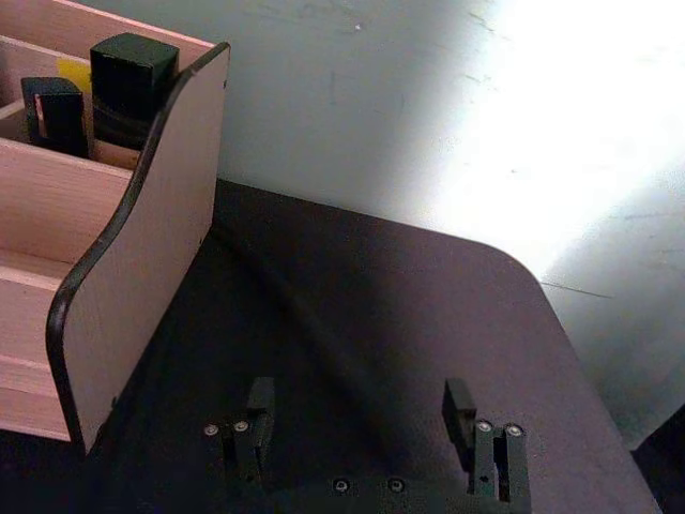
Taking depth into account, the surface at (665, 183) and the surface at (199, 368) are 45 cm apart.
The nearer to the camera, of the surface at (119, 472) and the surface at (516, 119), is the surface at (119, 472).
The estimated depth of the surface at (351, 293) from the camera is 32 cm.
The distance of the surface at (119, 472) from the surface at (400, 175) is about 32 cm.
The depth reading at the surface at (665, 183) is 41 cm.
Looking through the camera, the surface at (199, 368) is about 23 cm away.
